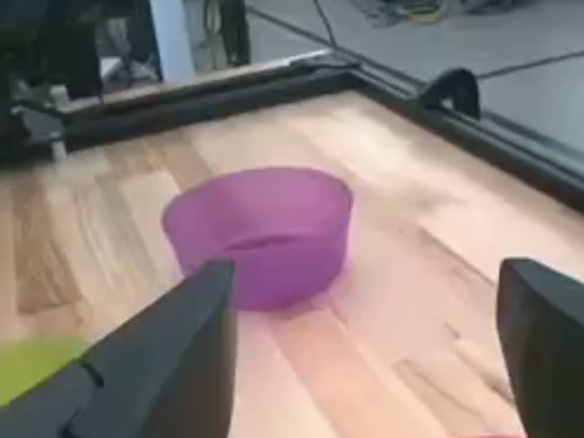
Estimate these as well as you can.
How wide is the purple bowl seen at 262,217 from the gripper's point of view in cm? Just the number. 11.6
